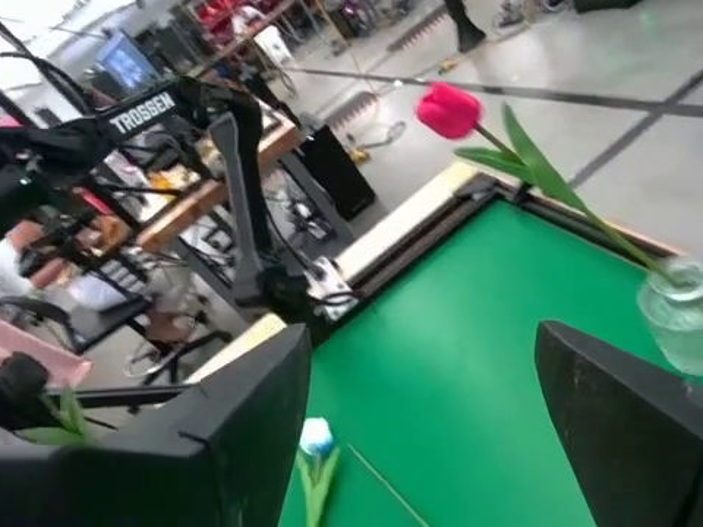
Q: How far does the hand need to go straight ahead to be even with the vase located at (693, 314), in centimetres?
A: 24.6
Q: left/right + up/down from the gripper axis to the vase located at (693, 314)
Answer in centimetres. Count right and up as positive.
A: 24.6, -11.6
